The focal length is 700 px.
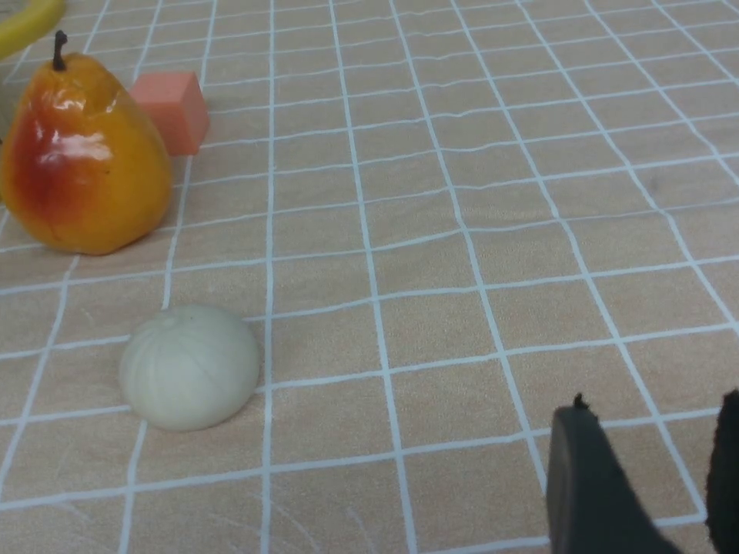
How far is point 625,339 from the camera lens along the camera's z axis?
0.931ft

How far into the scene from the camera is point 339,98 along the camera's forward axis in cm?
46.0

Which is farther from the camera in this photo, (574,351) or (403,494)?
(574,351)

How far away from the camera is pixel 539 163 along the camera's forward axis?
383mm

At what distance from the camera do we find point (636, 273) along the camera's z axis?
31.1 cm

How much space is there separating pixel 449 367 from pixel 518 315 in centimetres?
4.2

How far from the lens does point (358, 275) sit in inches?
12.86

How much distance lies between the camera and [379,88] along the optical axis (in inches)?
18.36

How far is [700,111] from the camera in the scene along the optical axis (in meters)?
0.41

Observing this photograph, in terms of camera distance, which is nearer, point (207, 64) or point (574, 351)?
point (574, 351)

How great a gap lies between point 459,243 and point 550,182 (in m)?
0.07

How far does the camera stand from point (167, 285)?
334 millimetres

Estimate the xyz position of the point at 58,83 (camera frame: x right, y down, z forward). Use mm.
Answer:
(-138, -86, 316)

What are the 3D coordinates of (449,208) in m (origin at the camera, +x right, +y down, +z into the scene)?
(0.041, -0.035, 0.359)

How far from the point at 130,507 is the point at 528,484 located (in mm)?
139

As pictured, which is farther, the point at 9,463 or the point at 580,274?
the point at 580,274

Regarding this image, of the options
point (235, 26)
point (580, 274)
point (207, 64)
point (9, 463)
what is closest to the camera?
point (9, 463)

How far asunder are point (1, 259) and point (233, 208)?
4.70 inches

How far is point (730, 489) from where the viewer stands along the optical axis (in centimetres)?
10.1

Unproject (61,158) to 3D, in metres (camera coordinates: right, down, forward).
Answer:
(-0.136, -0.052, 0.314)

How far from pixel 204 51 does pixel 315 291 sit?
293 millimetres

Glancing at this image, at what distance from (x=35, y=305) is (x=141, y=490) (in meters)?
0.13

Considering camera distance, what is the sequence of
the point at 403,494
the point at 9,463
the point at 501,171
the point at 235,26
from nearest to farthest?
the point at 403,494
the point at 9,463
the point at 501,171
the point at 235,26
